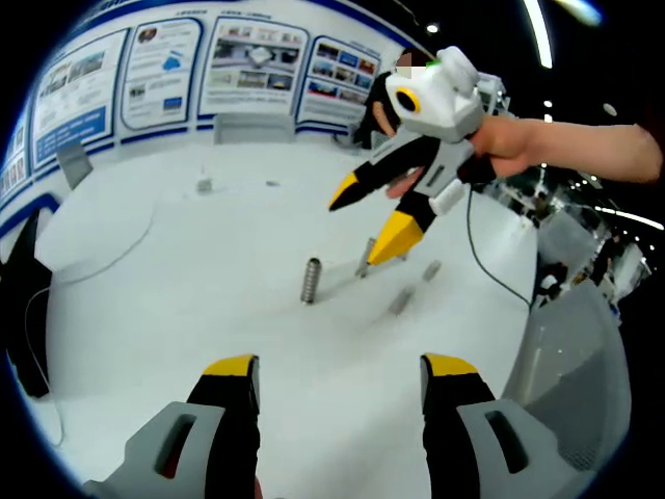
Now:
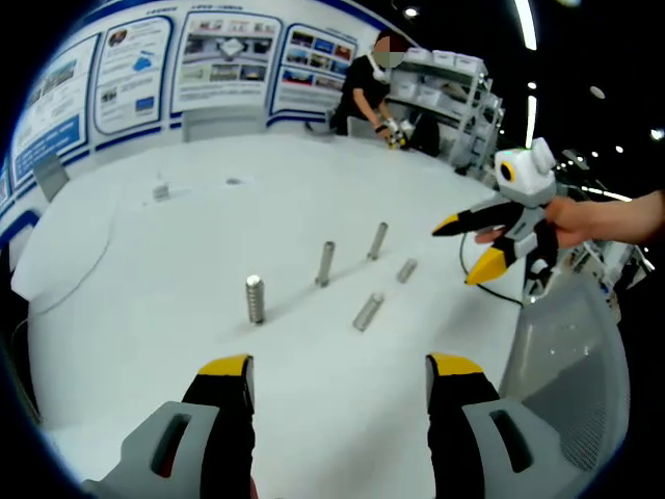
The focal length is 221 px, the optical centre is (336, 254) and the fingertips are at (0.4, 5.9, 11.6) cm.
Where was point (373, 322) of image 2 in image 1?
[404, 310]
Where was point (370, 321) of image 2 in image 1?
[401, 312]
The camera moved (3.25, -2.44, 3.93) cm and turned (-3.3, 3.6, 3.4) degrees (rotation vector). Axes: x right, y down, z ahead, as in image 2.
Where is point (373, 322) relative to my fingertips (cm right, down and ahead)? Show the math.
In image 1: (404, 310)
Lens distortion: small
Corrected for the turn = (404, 310) rotated by (3.3, -3.6, -3.4) degrees = (391, 292)
Disparity in y = 292 − 322 = -30 px
Pixels from centre = 292 − 254 = 38 px
Depth = (focal length × move down − pixels from centre × move ahead) ÷ disparity = (221 × (-2.44) − 38 × 3.93) ÷ (-30) = (-539.24 − 149.34) ÷ (-30) = -688.58 ÷ (-30) = 23.0 cm
Right of the camera ≈ 4.0 cm
Down from the camera ≈ 7.3 cm
From the fingertips = (right, down, depth) − fingertips = (4.0, 7.3, 23.0) − (0.4, 5.9, 11.6) = (3.6, 1.4, 11.4) cm
Between the fingers? no
